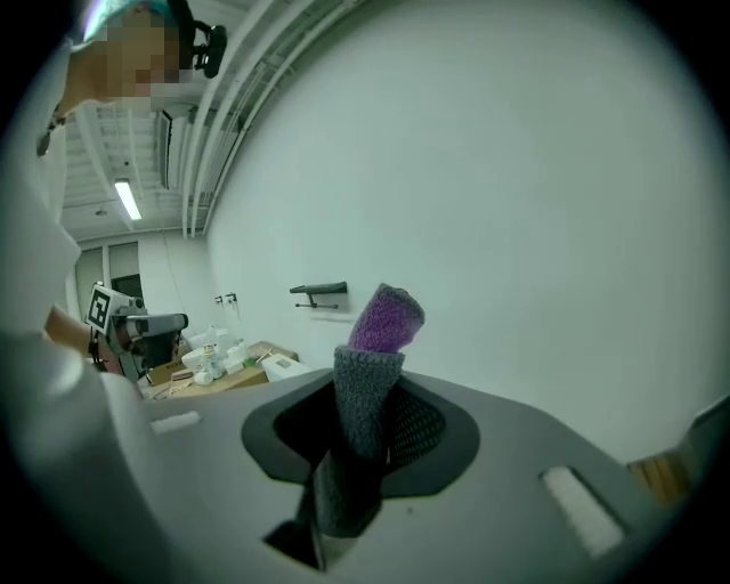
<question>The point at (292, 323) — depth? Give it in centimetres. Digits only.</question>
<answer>104.8</answer>
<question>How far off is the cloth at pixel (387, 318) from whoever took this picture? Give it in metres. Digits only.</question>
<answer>0.086</answer>
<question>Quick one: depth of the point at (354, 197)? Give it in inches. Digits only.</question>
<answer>24.2</answer>
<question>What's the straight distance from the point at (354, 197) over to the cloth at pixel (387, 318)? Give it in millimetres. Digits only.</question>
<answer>636</answer>
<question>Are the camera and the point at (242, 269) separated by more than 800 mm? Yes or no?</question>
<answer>yes</answer>
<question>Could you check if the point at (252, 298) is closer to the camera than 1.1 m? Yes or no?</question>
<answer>no</answer>
